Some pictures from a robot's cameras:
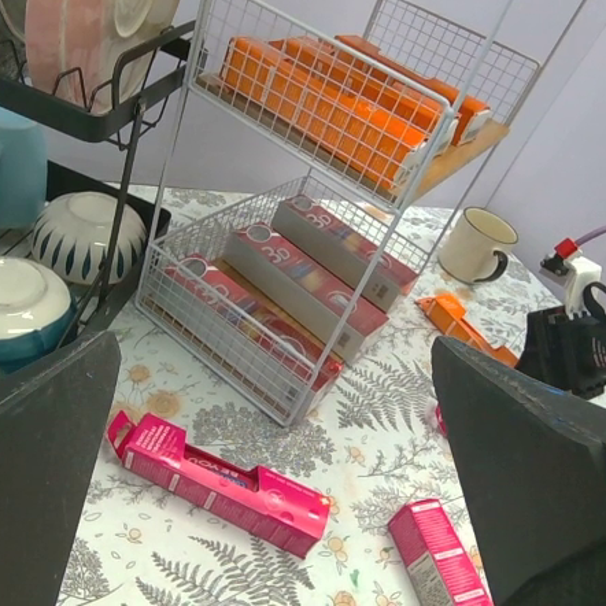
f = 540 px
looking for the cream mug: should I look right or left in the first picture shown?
right
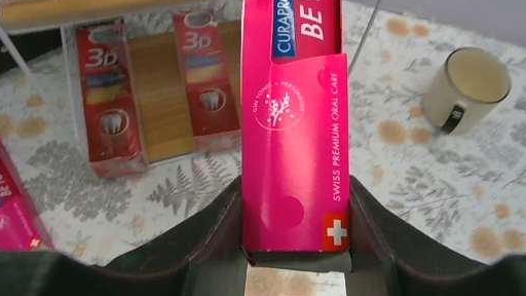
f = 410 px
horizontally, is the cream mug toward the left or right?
right
